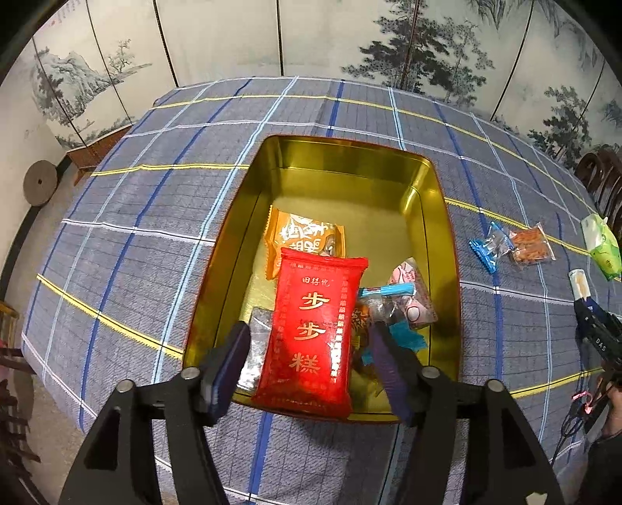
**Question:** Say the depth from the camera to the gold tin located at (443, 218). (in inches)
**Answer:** Around 7.0 in.

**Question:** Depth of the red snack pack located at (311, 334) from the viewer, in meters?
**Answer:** About 0.140 m from the camera.

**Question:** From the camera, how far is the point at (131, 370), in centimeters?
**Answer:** 16.0 cm or so.

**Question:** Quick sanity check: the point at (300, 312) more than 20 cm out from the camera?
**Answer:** no

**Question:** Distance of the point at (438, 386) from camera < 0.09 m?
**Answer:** yes

